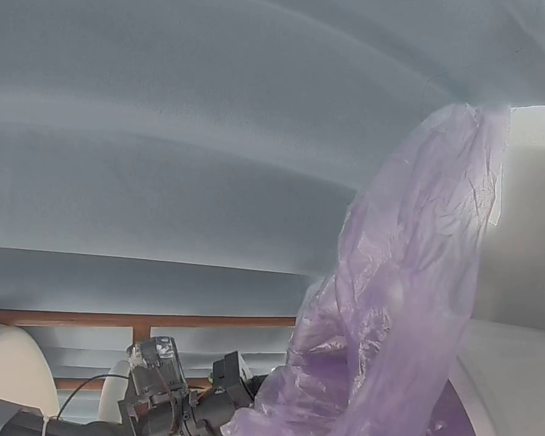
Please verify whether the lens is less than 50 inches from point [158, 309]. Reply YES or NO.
YES
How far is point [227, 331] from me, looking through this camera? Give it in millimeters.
666 millimeters from the camera.
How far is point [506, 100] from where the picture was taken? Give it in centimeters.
About 27.7 centimeters.
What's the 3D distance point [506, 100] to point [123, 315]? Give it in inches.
Estimated: 23.2 inches.
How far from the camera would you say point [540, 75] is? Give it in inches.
The camera is 8.7 inches from point [540, 75].
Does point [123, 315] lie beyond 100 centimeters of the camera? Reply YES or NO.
NO
